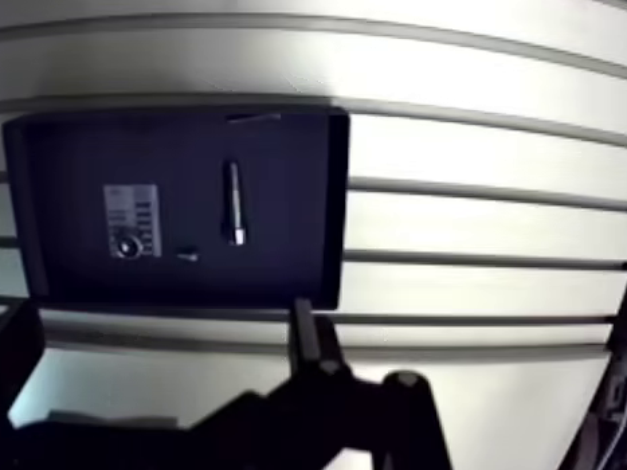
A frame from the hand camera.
> If you stretched a string from the spot at (101, 200) straight to the spot at (559, 320), how long would it be?
Approx. 36.1 cm
> Answer this for the image: the spot at (559, 320) closer to the camera than the spot at (31, 147)?
No
> Please report the distance between the lens and the spot at (286, 266).
Approx. 34.0 cm
> Based on this photo, what's the distance between the spot at (137, 322) and the spot at (31, 147)?
Approx. 15.0 cm
